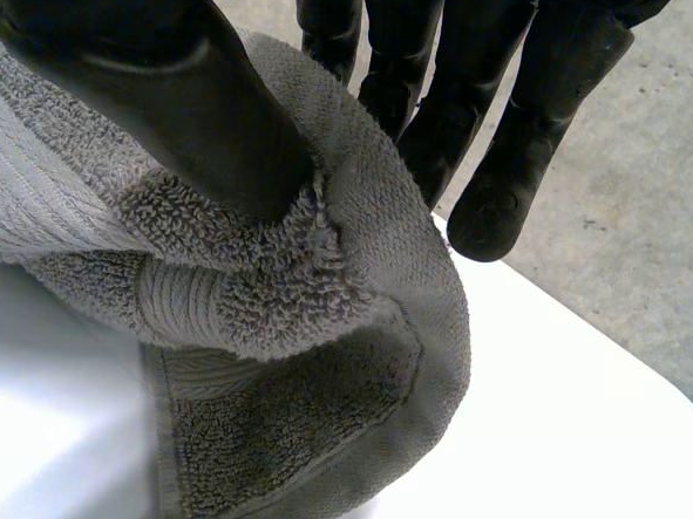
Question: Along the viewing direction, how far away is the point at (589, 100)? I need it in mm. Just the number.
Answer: 569

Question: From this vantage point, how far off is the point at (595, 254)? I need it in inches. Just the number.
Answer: 23.9

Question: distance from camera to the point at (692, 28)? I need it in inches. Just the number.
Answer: 20.3

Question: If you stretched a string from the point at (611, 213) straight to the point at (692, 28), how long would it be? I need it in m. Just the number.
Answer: 0.215

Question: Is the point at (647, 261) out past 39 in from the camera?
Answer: no

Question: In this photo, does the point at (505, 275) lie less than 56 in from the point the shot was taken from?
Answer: yes

